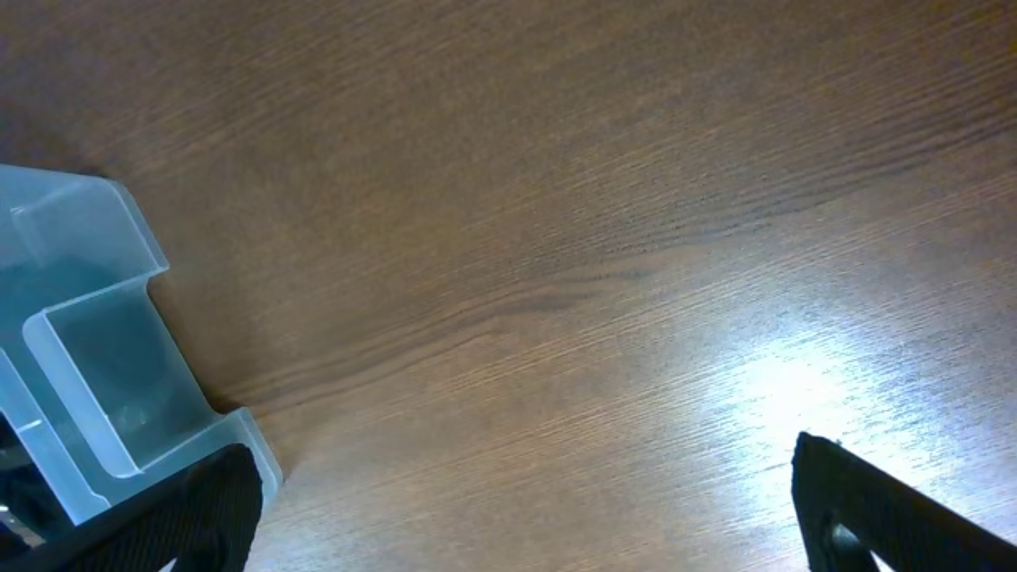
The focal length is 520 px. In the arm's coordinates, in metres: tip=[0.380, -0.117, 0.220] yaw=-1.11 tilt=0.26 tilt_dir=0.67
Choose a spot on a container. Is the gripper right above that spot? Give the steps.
Container: at (96, 350)
Going straight down, the gripper lands at: (526, 276)
Offset right in the image ≈ -0.232 m
Offset up in the image ≈ -0.033 m
Image right, in the arm's axes = (cos(yaw), sin(yaw)) = (cos(-1.11), sin(-1.11)) = (0.445, -0.896)
Image up, in the arm's axes = (-sin(yaw), cos(yaw)) = (0.896, 0.445)
Move = offset right × image right + offset up × image up = -0.232 × (0.445, -0.896) + (-0.033) × (0.896, 0.445) = (-0.133, 0.193) m
Target = tip + move = (0.380, -0.117) + (-0.133, 0.193) = (0.247, 0.076) m
Distance to move = √((-0.133)² + 0.193²) = 0.234 m
Lined up (within 0.02 m)? 0.234 ≥ 0.02, so no
